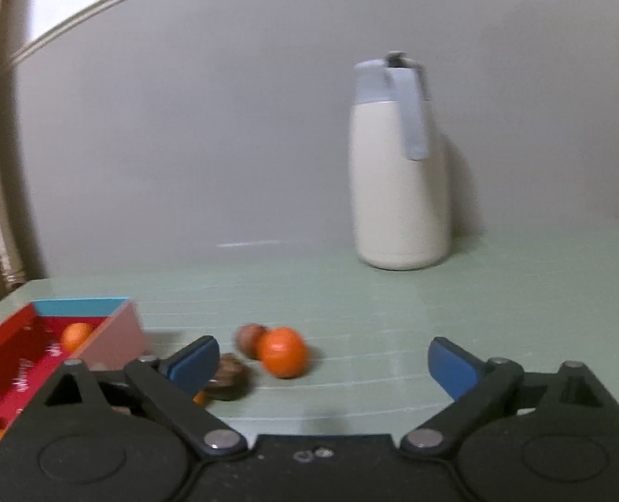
Prompt: For the point at (375, 33) and the point at (479, 306), whose distance to the camera is larger?
Response: the point at (375, 33)

Prompt: Find the depth of the point at (499, 72). No need to be exact. Don't use digits.
Response: forty-four centimetres

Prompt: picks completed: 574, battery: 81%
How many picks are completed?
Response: 574 picks

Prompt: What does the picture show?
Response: A robot gripper faces a pale green table with a few small round items, an open box at the left and a tall jug near the wall.

Prompt: How far do you reckon the point at (54, 228) is from the tabletop seen at (518, 315)? No need to be exact. Don't use digits.
Response: eighty-three centimetres

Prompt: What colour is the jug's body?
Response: Off-white

Prompt: What's the depth of the tabletop seen at (518, 315) in this frame? No need to be exact. Don't use digits.
Response: twenty-eight centimetres

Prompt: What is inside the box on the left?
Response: A small orange round object

